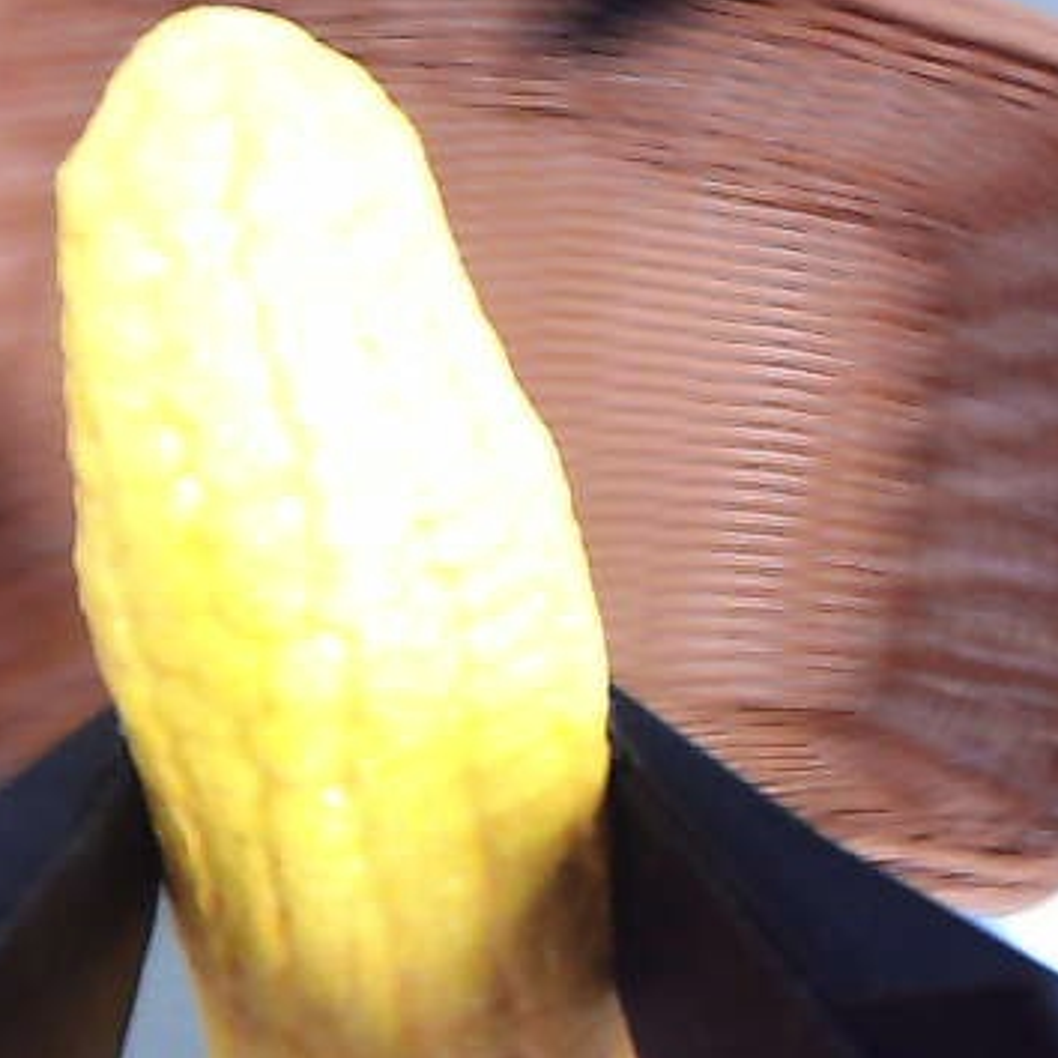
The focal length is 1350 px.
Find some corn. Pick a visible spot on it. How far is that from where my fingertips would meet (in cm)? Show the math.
Where the fingertips would meet: pixel (374, 724), depth ≈ 13.3 cm
Corn: pixel (327, 599), depth ≈ 12.5 cm
Forward = object depth - fingertip depth = 12.5 - 13.3 = -0.8 cm
Right of the fingertips ≈ -0.4 cm
Down from the fingertips ≈ -1.3 cm
Straight-line distance = √(forward² + right² + down²) = √((-0.8)² + (-0.4)² + (-1.3)²) = 1.6 cm
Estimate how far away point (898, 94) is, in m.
0.348
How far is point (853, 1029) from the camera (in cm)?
10.2
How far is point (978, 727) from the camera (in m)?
0.337
